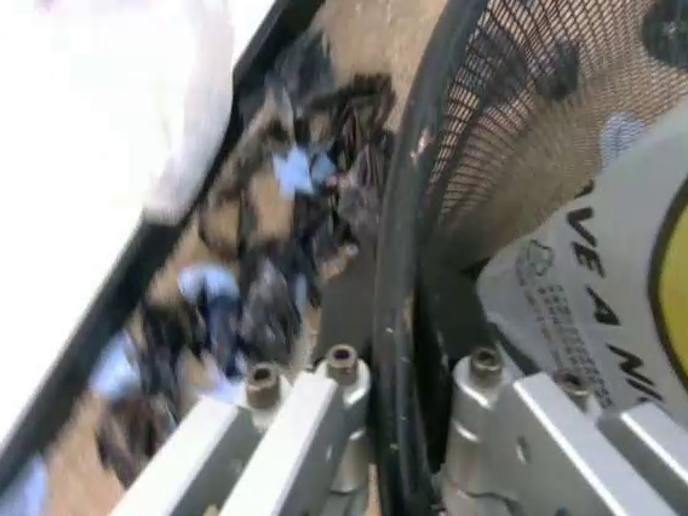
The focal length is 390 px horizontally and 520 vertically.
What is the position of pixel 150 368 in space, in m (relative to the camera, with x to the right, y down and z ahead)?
(-0.180, 0.078, 0.369)

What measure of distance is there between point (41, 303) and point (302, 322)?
201mm

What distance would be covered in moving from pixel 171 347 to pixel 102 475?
108 mm

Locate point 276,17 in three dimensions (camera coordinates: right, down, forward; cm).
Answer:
(-6.4, -17.3, 38.3)

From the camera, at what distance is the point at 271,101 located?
39.9cm

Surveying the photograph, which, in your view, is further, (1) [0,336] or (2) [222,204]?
(2) [222,204]

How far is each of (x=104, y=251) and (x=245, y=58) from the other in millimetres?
178

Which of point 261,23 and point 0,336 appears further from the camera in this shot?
point 261,23

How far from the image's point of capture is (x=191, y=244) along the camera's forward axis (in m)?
0.39

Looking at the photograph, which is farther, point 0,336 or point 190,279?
point 190,279

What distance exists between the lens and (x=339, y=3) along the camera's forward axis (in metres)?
0.42

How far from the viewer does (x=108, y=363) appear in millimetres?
379

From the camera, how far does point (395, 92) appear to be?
0.39 metres

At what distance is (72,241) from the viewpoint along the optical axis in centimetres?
30.7

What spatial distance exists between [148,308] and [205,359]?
75 millimetres

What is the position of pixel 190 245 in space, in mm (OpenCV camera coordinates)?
(-151, -9, 393)

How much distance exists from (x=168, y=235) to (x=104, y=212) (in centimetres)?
6.8

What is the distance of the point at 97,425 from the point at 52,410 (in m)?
0.04

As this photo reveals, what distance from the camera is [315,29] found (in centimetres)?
41.7

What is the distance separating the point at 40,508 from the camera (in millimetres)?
365

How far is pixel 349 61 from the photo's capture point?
0.41 metres
